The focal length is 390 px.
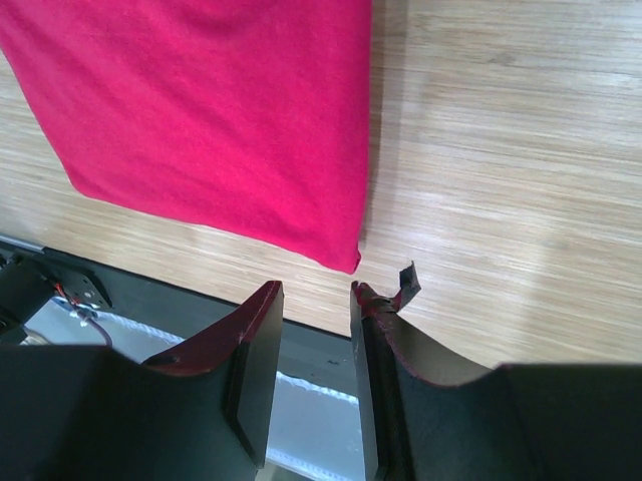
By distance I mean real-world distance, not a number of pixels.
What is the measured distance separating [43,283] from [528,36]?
0.540 metres

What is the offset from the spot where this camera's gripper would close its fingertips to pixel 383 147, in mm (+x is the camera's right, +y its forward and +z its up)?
(34, 52, 65)

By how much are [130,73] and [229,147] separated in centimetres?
6.4

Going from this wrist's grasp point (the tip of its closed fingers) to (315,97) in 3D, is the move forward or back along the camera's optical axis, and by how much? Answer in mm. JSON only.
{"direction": "forward", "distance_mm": 37}

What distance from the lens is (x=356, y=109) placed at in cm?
18.0

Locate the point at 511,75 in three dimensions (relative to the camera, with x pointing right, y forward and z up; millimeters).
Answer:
(76, 157, 66)

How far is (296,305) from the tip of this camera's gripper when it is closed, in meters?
0.196

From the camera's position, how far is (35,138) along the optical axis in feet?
1.002

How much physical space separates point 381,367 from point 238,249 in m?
0.248

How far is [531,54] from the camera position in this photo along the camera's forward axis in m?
0.149

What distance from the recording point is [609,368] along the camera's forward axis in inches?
1.33

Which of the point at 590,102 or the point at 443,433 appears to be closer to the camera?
the point at 443,433

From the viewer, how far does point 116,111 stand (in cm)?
23.4

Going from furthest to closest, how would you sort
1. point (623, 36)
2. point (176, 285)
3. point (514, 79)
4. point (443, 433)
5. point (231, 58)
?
1. point (176, 285)
2. point (231, 58)
3. point (514, 79)
4. point (623, 36)
5. point (443, 433)

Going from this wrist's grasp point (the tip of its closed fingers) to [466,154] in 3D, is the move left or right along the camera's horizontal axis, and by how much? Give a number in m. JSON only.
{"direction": "right", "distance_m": 0.072}

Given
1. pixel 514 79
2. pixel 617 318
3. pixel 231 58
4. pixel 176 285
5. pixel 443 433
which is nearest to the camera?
pixel 443 433

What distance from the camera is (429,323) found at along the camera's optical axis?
0.958ft

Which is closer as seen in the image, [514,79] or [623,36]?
[623,36]

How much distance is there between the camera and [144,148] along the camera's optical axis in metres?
0.250

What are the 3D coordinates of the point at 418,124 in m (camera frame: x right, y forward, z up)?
(0.046, 0.186, 0.055)

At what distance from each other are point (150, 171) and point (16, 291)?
31.3 centimetres

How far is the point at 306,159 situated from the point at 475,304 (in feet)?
0.485

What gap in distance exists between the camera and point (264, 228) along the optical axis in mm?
256

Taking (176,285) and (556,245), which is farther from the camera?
(176,285)

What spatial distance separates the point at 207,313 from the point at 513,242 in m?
0.308

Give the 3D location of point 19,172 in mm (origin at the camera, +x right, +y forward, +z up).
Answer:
(-275, 352, 61)

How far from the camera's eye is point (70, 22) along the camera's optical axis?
0.657 feet
